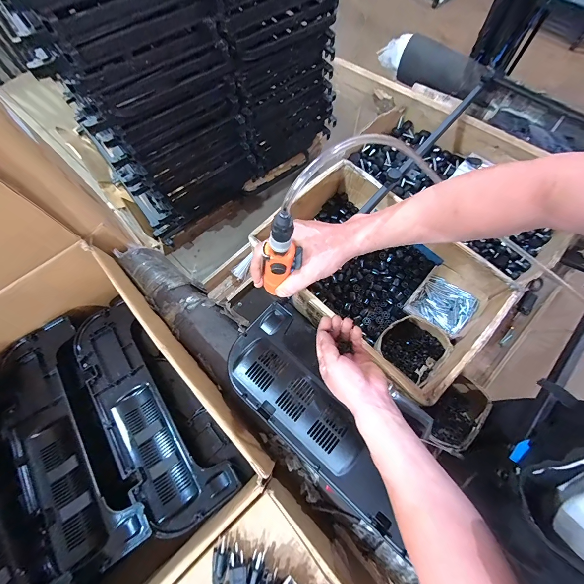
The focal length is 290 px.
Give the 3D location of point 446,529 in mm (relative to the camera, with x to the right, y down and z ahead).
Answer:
(171, 262, 320)

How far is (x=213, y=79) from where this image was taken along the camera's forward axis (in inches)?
42.84

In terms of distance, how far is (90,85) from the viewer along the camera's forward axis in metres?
0.89

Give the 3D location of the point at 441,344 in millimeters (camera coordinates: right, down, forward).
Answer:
(356, 125, 691)

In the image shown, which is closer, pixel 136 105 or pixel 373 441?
pixel 373 441

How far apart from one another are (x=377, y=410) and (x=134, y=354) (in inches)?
20.49

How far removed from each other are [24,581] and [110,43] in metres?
1.25

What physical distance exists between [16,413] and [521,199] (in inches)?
36.29

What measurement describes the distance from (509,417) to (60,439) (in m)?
0.91

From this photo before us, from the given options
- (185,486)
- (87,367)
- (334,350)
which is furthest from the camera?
(87,367)

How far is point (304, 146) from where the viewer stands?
1.82 m

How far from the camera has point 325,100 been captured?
1.50 m

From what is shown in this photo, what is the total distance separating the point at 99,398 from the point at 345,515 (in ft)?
1.71

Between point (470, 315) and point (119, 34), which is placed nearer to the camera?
point (470, 315)

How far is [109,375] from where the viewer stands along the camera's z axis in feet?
2.04

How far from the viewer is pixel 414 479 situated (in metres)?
0.35

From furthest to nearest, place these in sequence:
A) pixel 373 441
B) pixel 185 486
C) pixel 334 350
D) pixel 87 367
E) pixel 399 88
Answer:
1. pixel 399 88
2. pixel 87 367
3. pixel 185 486
4. pixel 334 350
5. pixel 373 441

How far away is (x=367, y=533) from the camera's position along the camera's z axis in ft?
1.57

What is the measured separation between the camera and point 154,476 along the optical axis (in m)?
0.55

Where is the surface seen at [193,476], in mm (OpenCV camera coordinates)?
(-186, 349, 549)

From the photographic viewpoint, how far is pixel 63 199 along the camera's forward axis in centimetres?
52.1

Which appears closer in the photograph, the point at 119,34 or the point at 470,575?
the point at 470,575

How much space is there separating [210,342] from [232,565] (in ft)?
1.10
